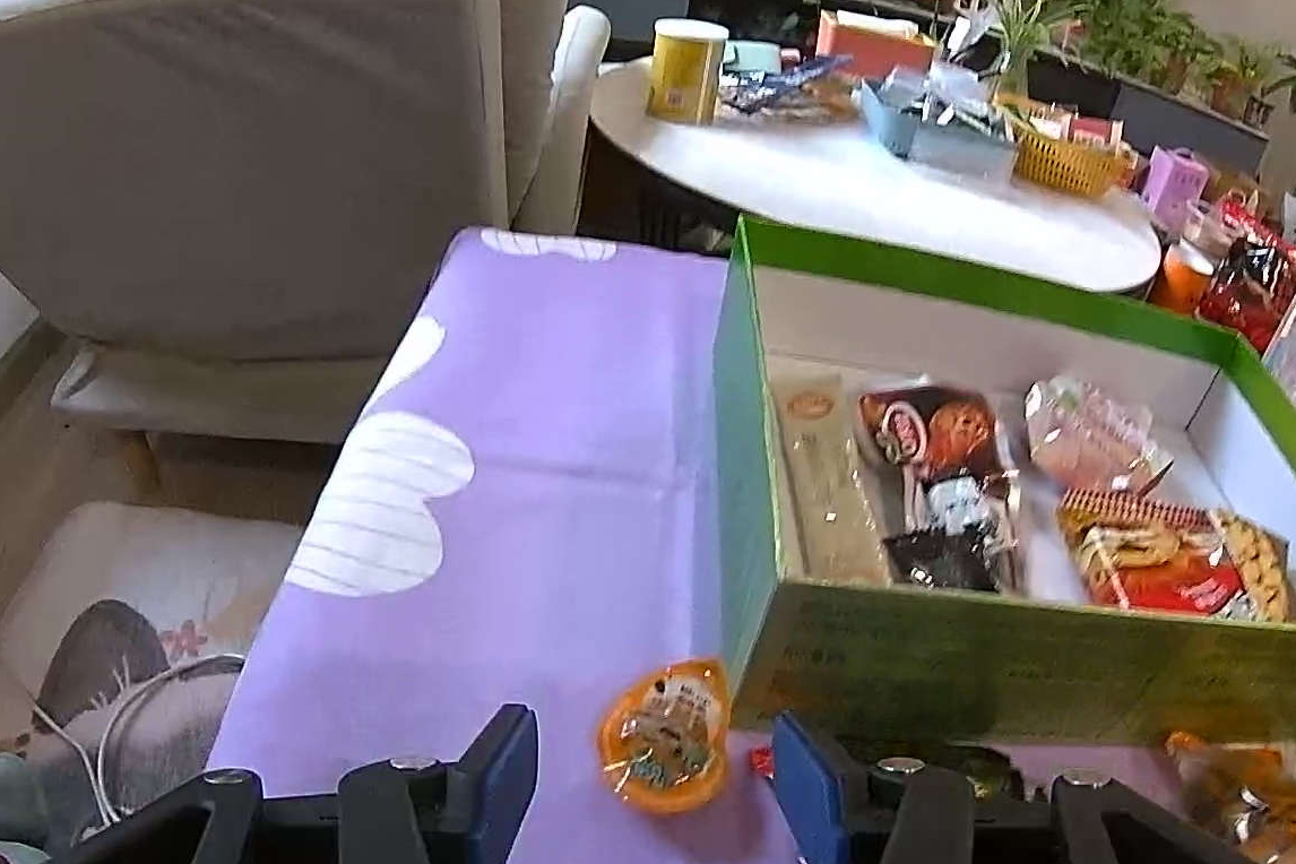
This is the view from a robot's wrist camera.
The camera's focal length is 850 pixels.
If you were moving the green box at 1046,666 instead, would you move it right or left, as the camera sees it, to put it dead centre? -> left
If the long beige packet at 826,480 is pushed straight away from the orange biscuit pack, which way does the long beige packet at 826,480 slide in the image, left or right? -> left
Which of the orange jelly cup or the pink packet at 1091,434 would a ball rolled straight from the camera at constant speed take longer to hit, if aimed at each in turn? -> the pink packet
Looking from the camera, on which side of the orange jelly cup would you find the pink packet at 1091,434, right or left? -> right
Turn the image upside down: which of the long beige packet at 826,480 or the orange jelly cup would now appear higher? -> the orange jelly cup
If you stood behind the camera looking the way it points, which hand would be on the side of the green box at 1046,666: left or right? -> right
